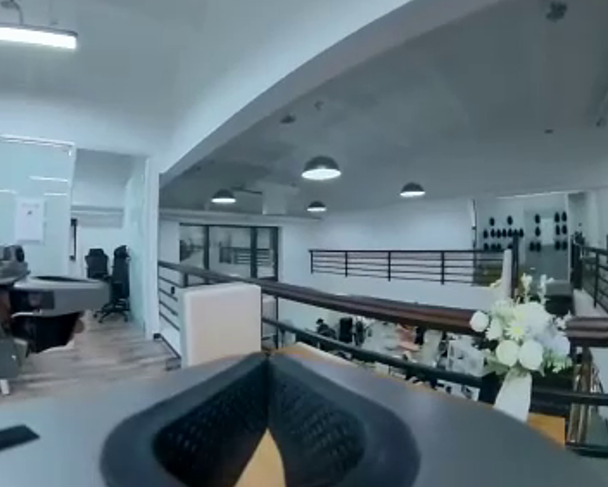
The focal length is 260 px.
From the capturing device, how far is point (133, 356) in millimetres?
2303

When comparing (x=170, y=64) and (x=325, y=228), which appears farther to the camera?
(x=325, y=228)

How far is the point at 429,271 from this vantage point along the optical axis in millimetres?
5466

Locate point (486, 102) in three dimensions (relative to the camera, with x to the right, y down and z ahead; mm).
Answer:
(2789, -2037, 3237)

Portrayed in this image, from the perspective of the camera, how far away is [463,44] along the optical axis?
7.208ft

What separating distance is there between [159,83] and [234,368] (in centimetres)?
381.5

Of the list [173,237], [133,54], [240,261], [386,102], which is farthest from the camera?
[240,261]

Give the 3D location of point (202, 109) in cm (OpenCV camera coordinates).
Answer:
(-91.3, -122.8, 209.6)

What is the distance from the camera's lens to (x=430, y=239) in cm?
543.8

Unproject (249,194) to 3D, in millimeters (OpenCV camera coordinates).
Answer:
(-1187, -1075, 5556)

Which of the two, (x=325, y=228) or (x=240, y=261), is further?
(x=325, y=228)

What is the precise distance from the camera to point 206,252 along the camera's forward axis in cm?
550.5

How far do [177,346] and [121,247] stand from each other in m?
2.118

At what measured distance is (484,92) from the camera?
117.99 inches

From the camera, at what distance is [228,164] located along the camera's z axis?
205.10 inches

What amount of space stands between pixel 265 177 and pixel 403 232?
3.415 meters

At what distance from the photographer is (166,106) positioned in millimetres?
2821

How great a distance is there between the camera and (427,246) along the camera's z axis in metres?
5.497

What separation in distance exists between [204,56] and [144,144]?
4.310 ft

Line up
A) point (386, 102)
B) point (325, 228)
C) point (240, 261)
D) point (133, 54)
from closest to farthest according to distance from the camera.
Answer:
point (133, 54) < point (386, 102) < point (240, 261) < point (325, 228)

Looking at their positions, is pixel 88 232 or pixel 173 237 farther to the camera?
pixel 173 237

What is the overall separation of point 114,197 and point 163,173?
2015mm

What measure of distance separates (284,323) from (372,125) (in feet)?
12.772
